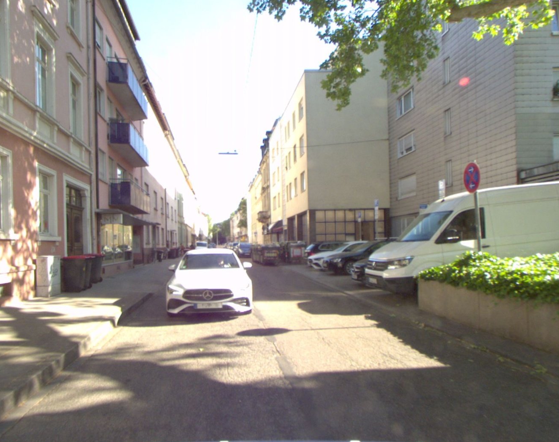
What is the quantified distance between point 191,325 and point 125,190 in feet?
36.1

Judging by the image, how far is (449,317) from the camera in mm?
7561

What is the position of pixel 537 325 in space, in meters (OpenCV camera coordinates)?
(3.36, 1.40, 5.61)

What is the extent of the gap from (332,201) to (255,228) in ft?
143

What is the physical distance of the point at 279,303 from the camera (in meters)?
10.6

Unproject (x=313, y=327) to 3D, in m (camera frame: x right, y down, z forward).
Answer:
(0.61, 2.10, 7.65)

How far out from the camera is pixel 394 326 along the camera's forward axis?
7977 millimetres

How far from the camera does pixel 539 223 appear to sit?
9645 mm

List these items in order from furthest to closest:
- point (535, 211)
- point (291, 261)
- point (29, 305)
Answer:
point (291, 261) > point (535, 211) > point (29, 305)

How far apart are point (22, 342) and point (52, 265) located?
4608mm

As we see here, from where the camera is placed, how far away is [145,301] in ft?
33.8

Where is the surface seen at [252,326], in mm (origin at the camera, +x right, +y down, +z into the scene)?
(-579, 2114, 7636)

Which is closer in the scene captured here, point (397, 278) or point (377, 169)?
point (397, 278)

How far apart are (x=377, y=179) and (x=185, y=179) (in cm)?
3593

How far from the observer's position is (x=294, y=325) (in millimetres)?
7717

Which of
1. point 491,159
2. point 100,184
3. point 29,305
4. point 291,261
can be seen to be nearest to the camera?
point 29,305

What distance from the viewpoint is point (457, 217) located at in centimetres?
943

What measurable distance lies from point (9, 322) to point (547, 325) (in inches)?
345

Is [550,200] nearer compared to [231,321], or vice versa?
[231,321]

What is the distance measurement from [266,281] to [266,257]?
9.21 m

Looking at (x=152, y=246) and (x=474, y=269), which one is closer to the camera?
(x=474, y=269)

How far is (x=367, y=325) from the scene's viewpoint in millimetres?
7991

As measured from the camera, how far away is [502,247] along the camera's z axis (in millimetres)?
9421
